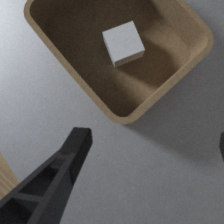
[INFO] the spot at 133,98 z-depth (cm): 26
[INFO] the spot at 112,216 depth (from camera) (cm): 26
[INFO] Euclidean distance the bin @ 108,4 to the block @ 123,44 (cm): 6
